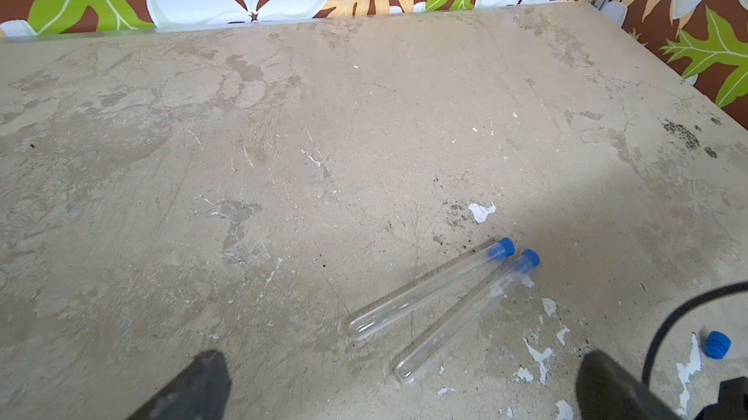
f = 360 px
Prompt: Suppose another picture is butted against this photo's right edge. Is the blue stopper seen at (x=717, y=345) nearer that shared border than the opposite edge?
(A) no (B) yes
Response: B

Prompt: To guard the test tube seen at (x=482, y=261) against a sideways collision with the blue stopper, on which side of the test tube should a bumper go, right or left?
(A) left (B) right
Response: B

